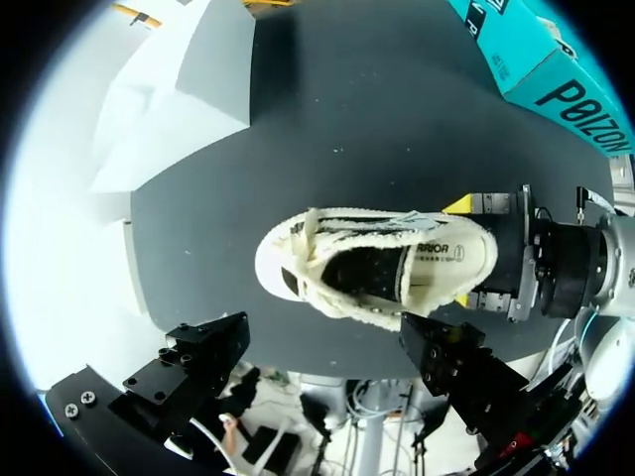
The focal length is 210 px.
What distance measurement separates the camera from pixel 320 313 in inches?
10.38

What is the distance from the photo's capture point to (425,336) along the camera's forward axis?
7.4 cm

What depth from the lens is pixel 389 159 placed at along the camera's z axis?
215mm

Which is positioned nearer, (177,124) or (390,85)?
(177,124)

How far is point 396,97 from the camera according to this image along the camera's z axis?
19.8cm

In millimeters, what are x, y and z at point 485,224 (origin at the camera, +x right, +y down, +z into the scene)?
(196, -23, 197)

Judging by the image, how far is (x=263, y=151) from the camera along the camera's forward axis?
24.9 cm

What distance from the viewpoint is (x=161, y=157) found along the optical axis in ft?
0.784

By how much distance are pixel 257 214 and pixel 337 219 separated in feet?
0.397

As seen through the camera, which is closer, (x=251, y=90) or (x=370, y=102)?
(x=370, y=102)

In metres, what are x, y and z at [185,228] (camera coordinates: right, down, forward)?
(-0.236, -0.025, 0.303)

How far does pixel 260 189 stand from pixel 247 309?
0.582 ft

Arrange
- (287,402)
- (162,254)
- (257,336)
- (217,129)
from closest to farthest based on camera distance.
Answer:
(217,129) → (257,336) → (162,254) → (287,402)

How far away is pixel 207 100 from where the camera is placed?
16.2 cm

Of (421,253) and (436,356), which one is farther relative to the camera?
(421,253)

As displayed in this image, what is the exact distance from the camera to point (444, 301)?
0.167 m

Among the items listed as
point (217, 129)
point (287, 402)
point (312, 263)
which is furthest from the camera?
point (287, 402)

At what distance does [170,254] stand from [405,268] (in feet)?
1.299

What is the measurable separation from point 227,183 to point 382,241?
23.5 cm

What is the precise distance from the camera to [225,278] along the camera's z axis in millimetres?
294

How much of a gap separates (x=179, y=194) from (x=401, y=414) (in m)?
1.175

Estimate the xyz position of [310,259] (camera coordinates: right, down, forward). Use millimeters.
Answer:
(-10, 13, 168)

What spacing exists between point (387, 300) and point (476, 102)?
274 mm
